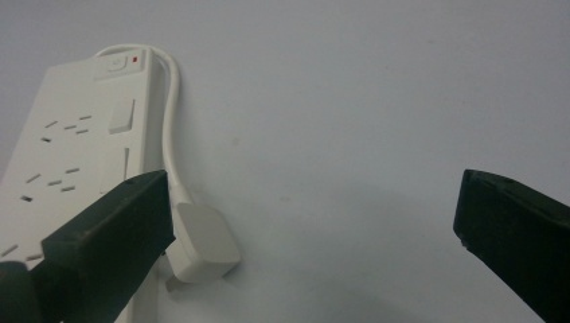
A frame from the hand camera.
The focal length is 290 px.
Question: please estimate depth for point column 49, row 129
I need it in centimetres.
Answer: 19.6 cm.

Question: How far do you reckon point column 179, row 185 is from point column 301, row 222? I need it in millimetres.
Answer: 73 mm.

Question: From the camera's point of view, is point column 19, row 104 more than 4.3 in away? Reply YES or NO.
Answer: YES.

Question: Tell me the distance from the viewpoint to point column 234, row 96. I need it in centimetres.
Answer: 23.3 cm.

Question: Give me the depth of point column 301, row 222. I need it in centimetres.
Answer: 16.9 cm.

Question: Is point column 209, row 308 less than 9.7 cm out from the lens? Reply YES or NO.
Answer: NO.

